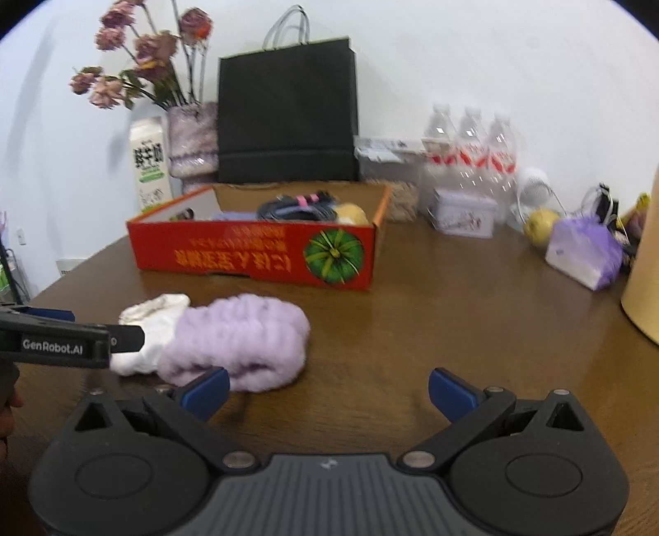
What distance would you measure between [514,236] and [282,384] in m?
0.485

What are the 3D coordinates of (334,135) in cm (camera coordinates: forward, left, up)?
(44.2, -0.6, 25.7)

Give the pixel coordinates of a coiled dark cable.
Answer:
(288,210)

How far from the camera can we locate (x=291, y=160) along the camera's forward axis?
0.479 metres

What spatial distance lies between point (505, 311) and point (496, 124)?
16.23 inches

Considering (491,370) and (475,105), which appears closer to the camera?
(491,370)

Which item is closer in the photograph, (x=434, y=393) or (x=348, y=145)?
(x=434, y=393)

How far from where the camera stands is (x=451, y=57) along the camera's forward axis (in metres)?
0.417

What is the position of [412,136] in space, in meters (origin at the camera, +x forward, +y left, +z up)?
(0.523, -0.158, 0.311)

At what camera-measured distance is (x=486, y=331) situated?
246 mm

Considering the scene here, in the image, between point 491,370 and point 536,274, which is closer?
point 491,370

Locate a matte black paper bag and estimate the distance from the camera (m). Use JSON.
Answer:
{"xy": [286, 111], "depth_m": 0.439}

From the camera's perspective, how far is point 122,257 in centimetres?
41.9

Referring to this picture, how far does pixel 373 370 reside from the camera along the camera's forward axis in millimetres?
213

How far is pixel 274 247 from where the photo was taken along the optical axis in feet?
0.987

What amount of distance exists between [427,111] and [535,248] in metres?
0.322

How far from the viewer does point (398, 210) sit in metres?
0.500

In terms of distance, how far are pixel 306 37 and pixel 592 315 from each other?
666mm

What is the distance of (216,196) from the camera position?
0.525 metres
